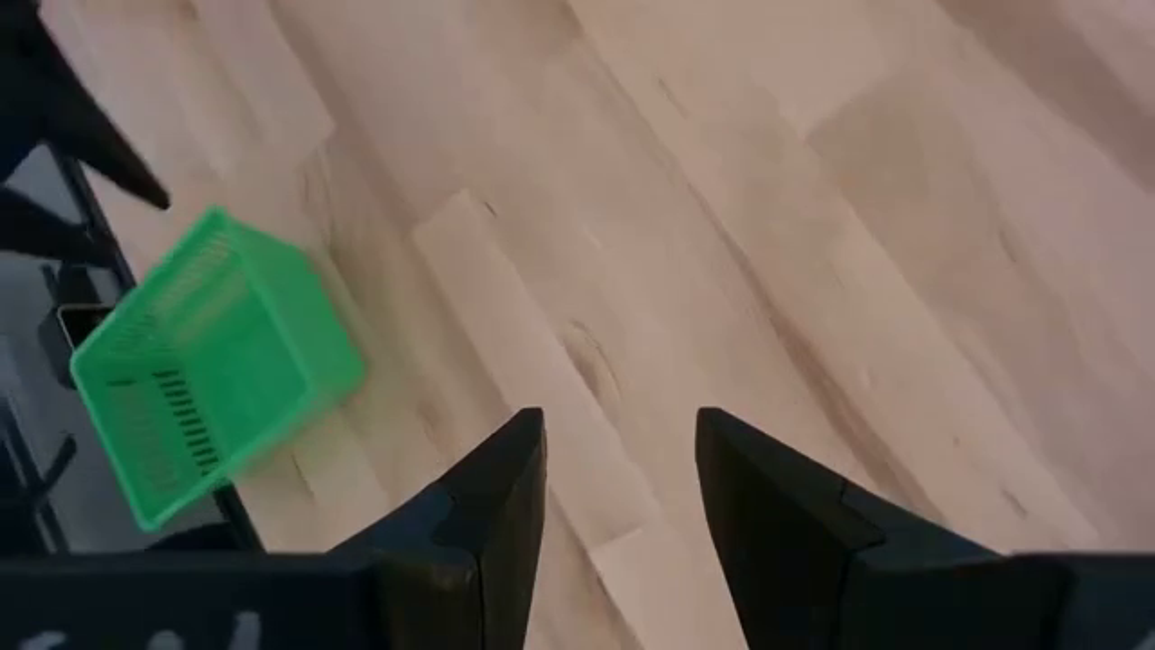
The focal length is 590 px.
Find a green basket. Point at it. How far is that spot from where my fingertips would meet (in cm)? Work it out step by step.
Where the fingertips would meet: at (627, 428), depth ~ 10.9 cm
Green basket: at (219, 360), depth ~ 36.5 cm
Ahead = object depth - fingertip depth = 36.5 - 10.9 = 25.6 cm
Right of the fingertips ~ -23.2 cm
Down from the fingertips ~ 0.1 cm
Distance = sqrt(ahead**2 + right**2 + down**2) = sqrt(25.6**2 + (-23.2)**2 + 0.1**2) = 34.5 cm
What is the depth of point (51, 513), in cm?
177.9
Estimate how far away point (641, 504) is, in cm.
27.2
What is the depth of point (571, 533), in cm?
28.5
